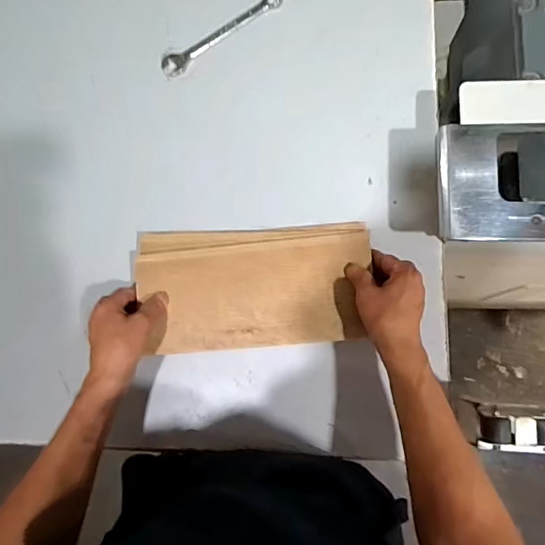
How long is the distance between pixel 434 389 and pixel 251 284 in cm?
24.4

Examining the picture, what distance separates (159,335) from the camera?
0.55 meters

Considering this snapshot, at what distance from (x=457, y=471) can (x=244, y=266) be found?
1.053 ft

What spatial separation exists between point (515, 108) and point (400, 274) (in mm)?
243

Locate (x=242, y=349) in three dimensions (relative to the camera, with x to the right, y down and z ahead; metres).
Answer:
(-0.041, 0.102, 0.588)

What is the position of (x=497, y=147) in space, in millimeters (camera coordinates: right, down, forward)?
(262, -144, 553)

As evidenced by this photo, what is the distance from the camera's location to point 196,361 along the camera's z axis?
0.58 meters

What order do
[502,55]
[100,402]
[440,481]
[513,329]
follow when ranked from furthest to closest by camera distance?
1. [513,329]
2. [502,55]
3. [100,402]
4. [440,481]

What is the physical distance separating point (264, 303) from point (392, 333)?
0.17m

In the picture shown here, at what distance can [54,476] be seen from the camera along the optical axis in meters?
0.44

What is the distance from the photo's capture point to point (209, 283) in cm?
57.6

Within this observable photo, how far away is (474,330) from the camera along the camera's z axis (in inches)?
57.04

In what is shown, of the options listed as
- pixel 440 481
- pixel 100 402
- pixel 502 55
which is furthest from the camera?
pixel 502 55

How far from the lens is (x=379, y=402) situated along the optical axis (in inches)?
22.44

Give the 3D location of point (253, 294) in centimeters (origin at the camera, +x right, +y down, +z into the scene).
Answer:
(-2.6, 3.0, 56.8)

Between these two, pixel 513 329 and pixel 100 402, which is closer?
pixel 100 402

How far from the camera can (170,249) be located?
587mm

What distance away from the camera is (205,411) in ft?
1.91

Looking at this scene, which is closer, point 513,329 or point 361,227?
point 361,227

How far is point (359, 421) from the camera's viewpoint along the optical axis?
1.860 feet

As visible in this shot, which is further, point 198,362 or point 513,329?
point 513,329

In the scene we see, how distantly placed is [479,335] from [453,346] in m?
0.09

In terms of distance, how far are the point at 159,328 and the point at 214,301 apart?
75 mm
